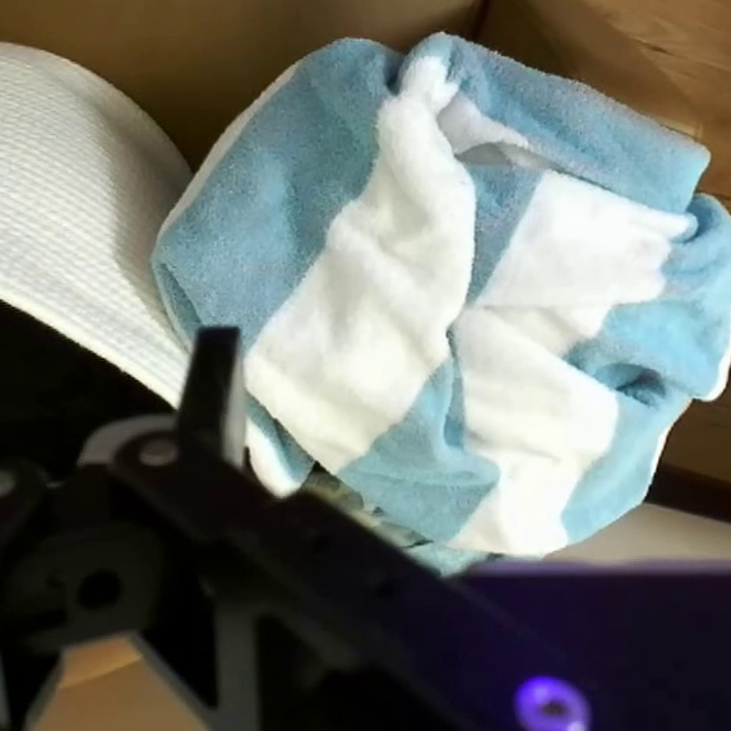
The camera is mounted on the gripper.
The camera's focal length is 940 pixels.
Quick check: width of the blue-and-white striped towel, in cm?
Something like 36.9 centimetres.
